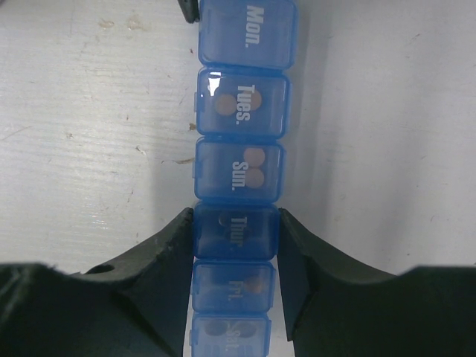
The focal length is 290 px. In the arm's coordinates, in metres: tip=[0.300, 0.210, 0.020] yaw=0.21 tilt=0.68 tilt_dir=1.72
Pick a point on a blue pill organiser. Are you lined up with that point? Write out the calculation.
Blue pill organiser: at (243, 33)
Spot straight below the gripper: (236, 214)
Offset right in the image ≈ 0.002 m
Offset up in the image ≈ 0.081 m
Image right, in the arm's axes = (cos(yaw), sin(yaw)) = (cos(0.21), sin(0.21)) = (0.978, 0.208)
Image up, in the arm's axes = (-sin(yaw), cos(yaw)) = (-0.208, 0.978)
Move = offset right * image right + offset up * image up = 0.002 * (0.978, 0.208) + 0.081 * (-0.208, 0.978) = (-0.015, 0.080) m
Goal = tip + move = (0.300, 0.210) + (-0.015, 0.080) = (0.285, 0.290) m
Distance to move = sqrt((-0.015)^2 + 0.080^2) = 0.081 m
Lined up (within 0.02 m)? 0.081 >= 0.02, so no
